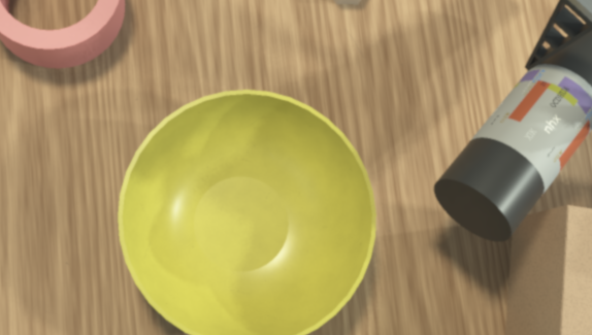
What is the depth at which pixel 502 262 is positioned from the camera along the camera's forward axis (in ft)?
2.091

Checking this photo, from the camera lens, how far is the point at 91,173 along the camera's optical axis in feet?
1.954

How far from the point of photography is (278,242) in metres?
0.606

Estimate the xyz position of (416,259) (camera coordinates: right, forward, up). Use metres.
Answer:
(0.094, 0.626, -0.072)

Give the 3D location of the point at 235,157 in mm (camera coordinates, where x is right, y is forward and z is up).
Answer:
(-47, 607, 8)

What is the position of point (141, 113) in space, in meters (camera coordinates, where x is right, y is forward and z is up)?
(-0.120, 0.610, 0.042)

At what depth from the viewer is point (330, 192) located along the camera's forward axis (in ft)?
1.962

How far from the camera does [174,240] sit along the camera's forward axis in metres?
0.588

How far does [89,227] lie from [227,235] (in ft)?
0.342

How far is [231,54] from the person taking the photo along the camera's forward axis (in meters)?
0.630

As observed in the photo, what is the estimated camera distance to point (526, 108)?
53.6cm

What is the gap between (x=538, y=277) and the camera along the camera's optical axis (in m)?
0.585

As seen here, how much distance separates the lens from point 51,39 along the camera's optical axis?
55.9 centimetres
